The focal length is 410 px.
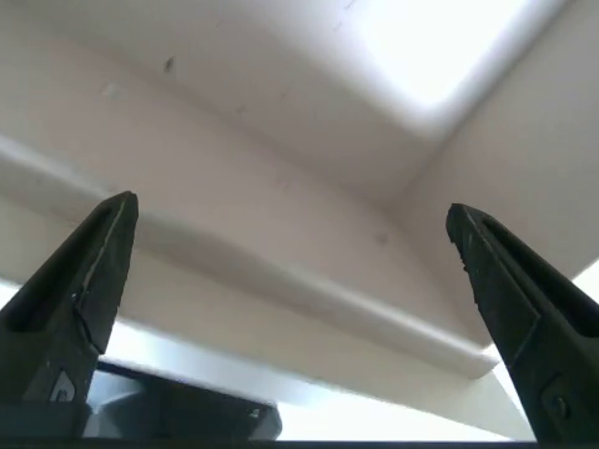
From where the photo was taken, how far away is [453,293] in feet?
0.769

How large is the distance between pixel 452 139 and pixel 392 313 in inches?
5.61

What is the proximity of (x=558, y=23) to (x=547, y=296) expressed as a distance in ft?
0.715

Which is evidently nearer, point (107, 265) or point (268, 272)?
point (107, 265)

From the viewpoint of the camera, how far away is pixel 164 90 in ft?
0.772

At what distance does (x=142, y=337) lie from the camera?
0.411 feet

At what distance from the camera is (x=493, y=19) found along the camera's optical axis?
0.256 m

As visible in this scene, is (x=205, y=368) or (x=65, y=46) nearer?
(x=205, y=368)

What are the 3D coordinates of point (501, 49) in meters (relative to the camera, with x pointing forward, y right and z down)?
(0.262, 0.124, -0.109)

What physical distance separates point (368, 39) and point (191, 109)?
113 mm

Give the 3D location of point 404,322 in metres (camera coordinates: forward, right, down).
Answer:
(0.197, 0.049, 0.046)

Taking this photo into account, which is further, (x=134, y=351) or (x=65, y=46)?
(x=65, y=46)

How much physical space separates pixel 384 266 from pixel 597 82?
136 mm

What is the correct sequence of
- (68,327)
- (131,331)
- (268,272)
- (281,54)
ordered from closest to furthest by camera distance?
(68,327), (131,331), (268,272), (281,54)

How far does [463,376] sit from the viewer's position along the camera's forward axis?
215 millimetres

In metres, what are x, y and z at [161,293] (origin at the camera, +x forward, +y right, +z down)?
(0.140, -0.048, 0.024)

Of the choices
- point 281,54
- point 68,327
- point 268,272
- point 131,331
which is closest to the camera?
point 68,327

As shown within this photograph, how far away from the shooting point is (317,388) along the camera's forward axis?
153mm

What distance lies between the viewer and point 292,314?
17.5 centimetres

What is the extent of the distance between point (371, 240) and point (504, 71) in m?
0.136

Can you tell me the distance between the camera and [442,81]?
0.271 meters

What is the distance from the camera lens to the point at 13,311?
2.99 inches

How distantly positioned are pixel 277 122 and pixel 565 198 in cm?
16.1
